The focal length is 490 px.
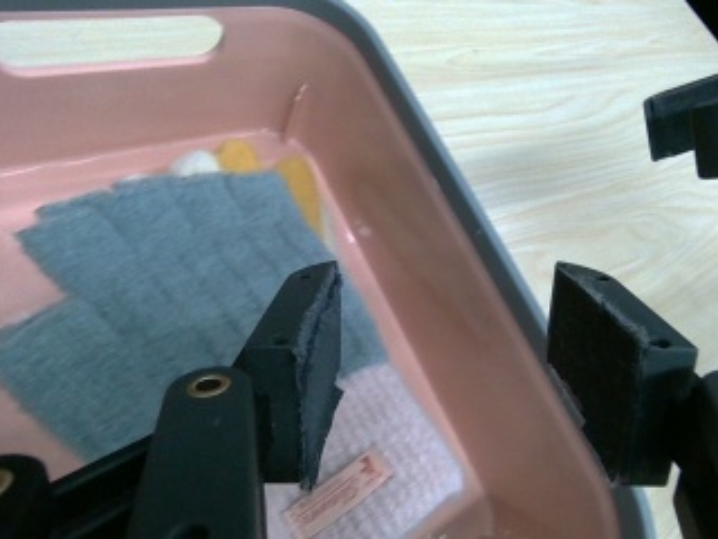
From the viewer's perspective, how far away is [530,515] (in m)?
0.202

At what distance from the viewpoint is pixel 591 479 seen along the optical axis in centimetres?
16.8

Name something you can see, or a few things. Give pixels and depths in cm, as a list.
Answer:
- grey glove (155,279): 16.7 cm

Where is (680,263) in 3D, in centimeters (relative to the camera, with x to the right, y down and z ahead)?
(24.4, -0.4, 34.6)

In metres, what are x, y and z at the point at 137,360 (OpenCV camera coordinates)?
(-0.063, 0.026, 0.146)

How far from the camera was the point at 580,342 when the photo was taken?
0.084 meters

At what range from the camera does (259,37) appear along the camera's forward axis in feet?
0.728

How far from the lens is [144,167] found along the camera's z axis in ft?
0.818

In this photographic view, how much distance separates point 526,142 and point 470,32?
0.357ft

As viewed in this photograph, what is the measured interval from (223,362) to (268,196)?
80 mm

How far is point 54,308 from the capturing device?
151mm

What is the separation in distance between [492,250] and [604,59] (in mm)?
358

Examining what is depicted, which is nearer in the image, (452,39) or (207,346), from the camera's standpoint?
(207,346)

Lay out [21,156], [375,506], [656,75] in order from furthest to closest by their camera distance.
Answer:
[656,75] > [21,156] > [375,506]

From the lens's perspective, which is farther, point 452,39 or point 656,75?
point 656,75

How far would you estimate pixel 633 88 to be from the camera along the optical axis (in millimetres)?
427

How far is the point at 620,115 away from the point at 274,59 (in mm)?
316

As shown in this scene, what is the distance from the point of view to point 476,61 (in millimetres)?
372
